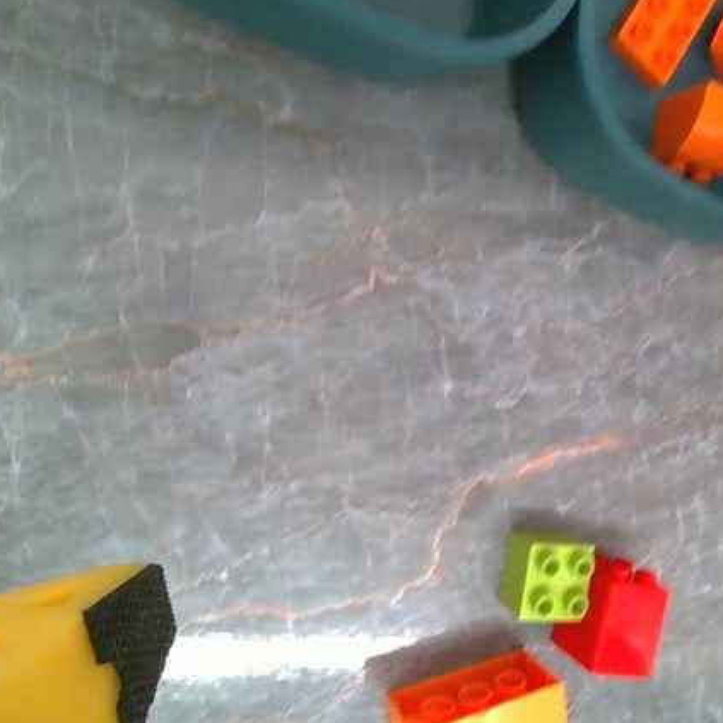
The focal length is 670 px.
How much jaw opening does the small green brick at (549, 568) require? Use a full sentence. -> The width of the small green brick at (549, 568) is 3.6 cm.
